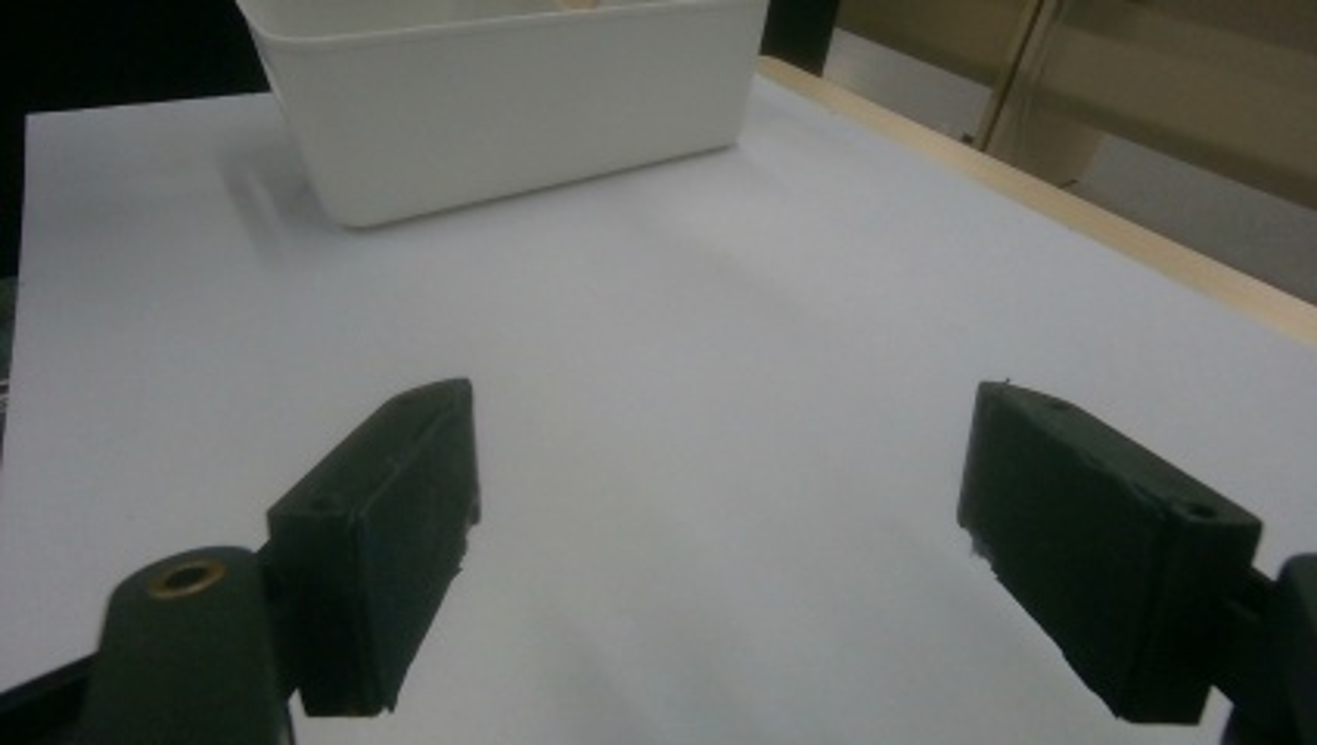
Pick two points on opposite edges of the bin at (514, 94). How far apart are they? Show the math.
Physical size ≈ 25.7 cm
Edges: (284, 113), (743, 113)
Size in the image = 743 − 284 = 459 px
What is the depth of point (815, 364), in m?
0.284
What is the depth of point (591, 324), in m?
0.295
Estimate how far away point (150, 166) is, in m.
0.380
